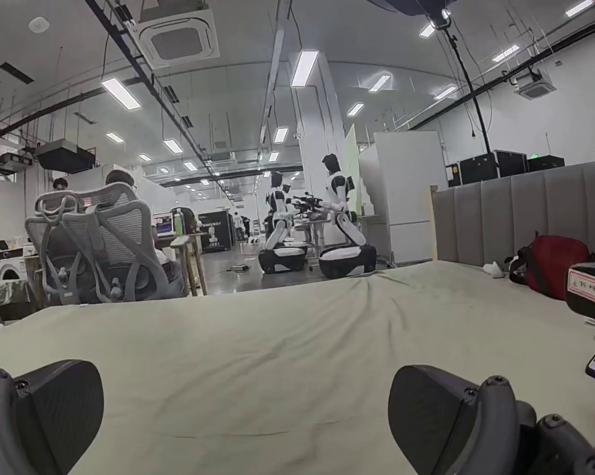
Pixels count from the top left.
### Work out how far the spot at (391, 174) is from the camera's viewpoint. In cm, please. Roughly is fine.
It's roughly 319 centimetres from the lens.

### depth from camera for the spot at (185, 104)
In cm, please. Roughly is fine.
It's roughly 662 centimetres from the lens.

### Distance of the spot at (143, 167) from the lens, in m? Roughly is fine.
It's 7.18 metres away.

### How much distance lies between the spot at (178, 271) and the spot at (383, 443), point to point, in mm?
I'd say 1416 millimetres.

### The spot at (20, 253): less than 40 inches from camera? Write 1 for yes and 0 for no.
0

